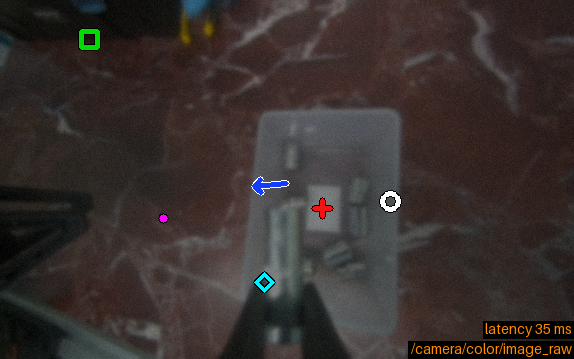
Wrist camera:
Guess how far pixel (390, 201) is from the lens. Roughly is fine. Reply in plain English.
The estimated depth of pixel (390, 201) from the camera is 147 millimeters.
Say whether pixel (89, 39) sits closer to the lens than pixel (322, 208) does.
No
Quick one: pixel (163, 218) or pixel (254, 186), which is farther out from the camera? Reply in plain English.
Between pixel (254, 186) and pixel (163, 218), the one lying at greater depth is pixel (163, 218).
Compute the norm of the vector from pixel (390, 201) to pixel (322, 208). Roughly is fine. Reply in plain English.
The real-world distance between pixel (390, 201) and pixel (322, 208) is approximately 82 millimeters.
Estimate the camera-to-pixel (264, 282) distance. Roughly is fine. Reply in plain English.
Measured from the camera, pixel (264, 282) is 82 millimeters away.
